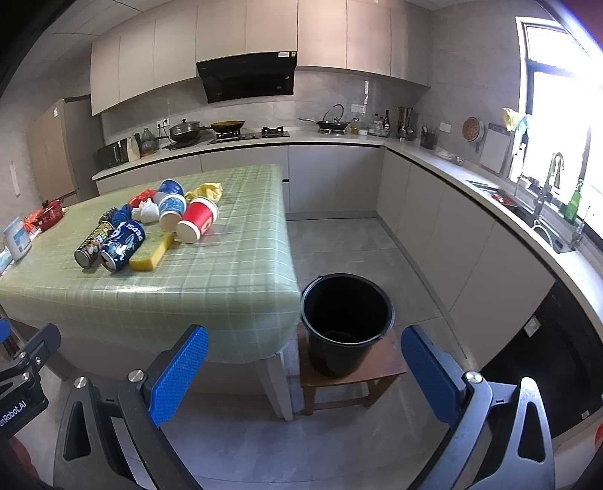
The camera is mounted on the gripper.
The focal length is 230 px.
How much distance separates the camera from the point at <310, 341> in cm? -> 56.6 cm.
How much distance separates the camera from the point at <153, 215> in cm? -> 46.7 cm.
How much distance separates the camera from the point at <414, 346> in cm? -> 9.2 cm.
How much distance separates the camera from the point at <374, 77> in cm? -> 167.3 cm.
